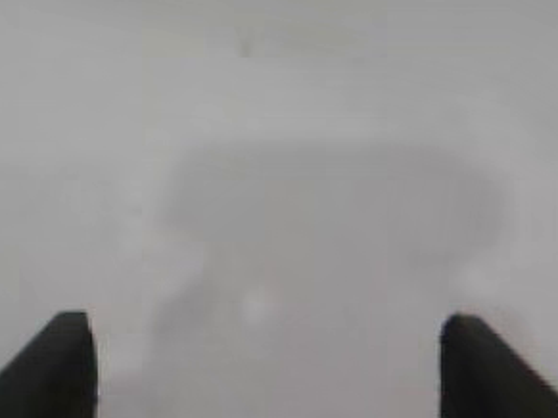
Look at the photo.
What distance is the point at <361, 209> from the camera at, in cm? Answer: 23.0 cm.
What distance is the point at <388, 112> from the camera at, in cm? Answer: 23.2 cm.
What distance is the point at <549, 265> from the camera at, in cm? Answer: 22.6 cm.
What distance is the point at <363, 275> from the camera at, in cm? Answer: 22.8 cm.
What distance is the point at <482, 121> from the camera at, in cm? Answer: 23.0 cm.
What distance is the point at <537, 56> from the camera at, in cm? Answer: 23.2 cm.
